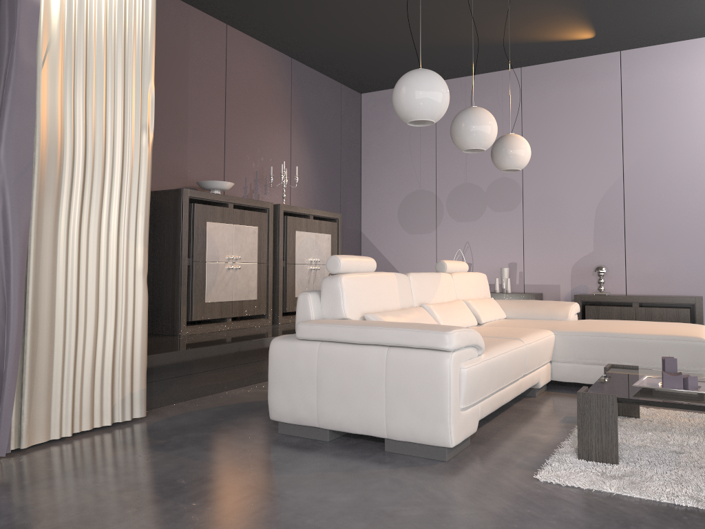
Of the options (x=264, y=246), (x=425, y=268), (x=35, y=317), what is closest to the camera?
(x=35, y=317)

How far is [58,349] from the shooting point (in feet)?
9.03

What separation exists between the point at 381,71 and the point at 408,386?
492 centimetres

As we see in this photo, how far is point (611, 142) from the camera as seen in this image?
6.15 metres

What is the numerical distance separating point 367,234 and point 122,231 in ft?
15.2

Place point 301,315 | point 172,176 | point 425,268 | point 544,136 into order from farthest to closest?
point 425,268, point 544,136, point 172,176, point 301,315

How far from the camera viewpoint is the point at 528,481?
7.36ft

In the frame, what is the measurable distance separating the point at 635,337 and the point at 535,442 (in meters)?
1.39

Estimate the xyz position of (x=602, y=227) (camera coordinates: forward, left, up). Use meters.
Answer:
(6.15, -2.52, 0.07)

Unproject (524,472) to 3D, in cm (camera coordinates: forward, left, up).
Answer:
(234, -66, -91)

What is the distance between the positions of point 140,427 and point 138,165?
1316 mm

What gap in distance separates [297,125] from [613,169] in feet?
10.7

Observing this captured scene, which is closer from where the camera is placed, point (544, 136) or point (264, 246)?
point (264, 246)

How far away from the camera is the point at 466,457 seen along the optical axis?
99.4 inches

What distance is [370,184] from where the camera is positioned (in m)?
7.52

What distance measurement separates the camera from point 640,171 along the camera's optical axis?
19.7 ft

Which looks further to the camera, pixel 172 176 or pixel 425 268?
pixel 425 268

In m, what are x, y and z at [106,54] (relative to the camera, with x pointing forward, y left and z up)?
(3.02, 1.22, 0.89)

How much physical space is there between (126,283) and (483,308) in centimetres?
249

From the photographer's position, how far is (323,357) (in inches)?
108

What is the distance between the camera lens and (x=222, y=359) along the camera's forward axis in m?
3.89

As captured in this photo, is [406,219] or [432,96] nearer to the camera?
[432,96]

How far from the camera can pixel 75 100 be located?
9.42 feet
